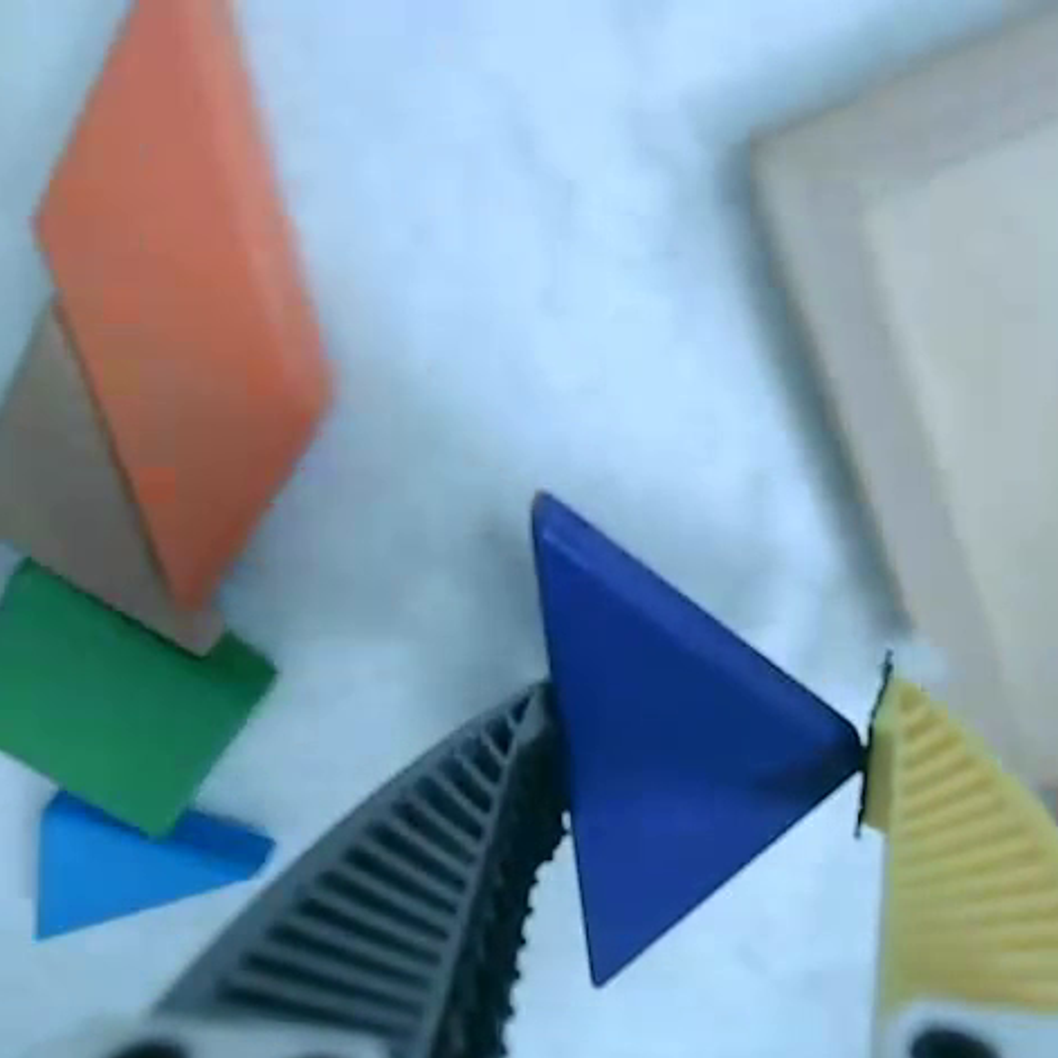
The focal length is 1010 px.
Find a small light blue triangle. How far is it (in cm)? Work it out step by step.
Position in the image: (138, 865)
Edges: (40, 864), (258, 872)
Size in pixels = sqrt((258 - 40)^2 + (872 - 864)^2) = 218 px
Actual size: about 3.6 cm
Depth = focal length * actual size / size in pixels = 1010 * 3.6 / 218 = 16.7 cm
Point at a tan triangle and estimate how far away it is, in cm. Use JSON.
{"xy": [59, 495], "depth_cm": 12.9}
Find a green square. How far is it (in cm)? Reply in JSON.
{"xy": [104, 697], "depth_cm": 14.6}
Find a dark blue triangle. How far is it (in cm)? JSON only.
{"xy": [666, 742], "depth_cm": 11.8}
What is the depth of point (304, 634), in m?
0.151
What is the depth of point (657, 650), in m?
0.111
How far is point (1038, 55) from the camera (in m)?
0.109
